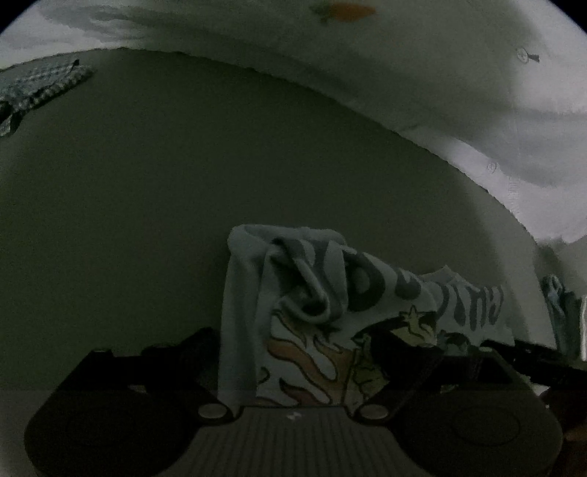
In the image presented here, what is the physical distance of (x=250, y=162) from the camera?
0.751 feet

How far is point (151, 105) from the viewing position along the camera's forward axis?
0.723 feet

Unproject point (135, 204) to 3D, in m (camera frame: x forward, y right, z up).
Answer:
(0.170, -0.116, 0.042)

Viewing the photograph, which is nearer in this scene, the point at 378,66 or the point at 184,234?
the point at 184,234

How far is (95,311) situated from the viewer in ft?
0.425

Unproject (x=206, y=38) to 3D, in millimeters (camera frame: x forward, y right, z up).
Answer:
(260, -119, 303)

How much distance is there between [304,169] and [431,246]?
165mm

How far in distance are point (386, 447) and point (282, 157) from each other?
0.248m

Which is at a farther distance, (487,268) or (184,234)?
(487,268)

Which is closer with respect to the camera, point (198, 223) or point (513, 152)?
point (198, 223)

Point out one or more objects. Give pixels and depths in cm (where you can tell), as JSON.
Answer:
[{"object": "printed T-shirt", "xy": [330, 305]}, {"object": "dull olive-grey table", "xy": [147, 202], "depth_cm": 17.4}]

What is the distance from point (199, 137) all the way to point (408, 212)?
235mm

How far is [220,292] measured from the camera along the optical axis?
0.547 feet

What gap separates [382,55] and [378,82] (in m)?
0.048

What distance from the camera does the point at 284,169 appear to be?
0.789 feet

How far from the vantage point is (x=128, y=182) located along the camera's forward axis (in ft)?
0.575

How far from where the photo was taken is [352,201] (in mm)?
256

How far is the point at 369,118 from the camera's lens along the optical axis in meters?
0.372
